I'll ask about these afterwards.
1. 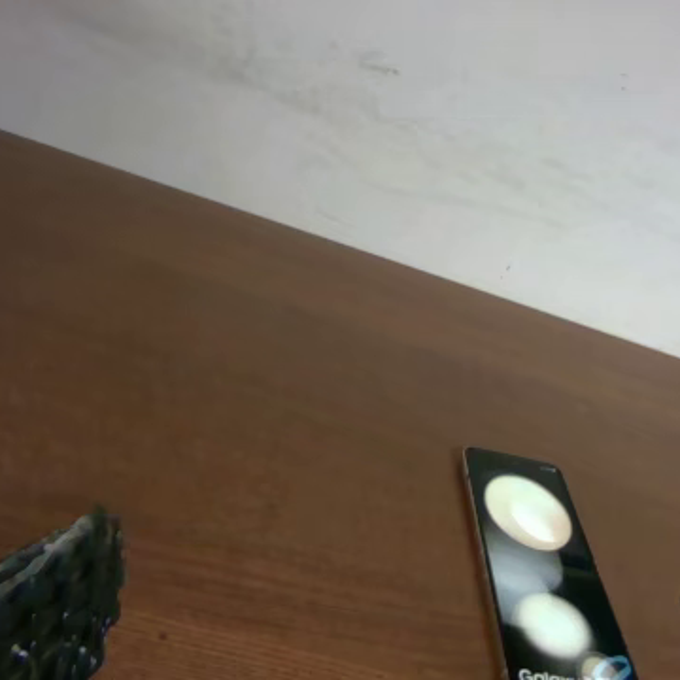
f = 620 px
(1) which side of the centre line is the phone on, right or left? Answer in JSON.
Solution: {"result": "right"}
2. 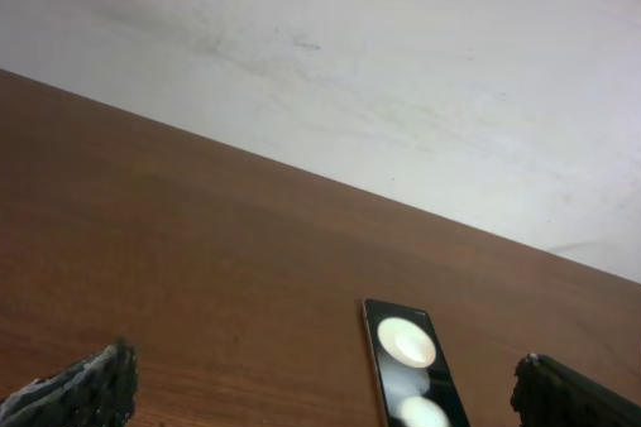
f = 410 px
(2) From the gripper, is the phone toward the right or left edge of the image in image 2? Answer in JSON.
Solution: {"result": "right"}
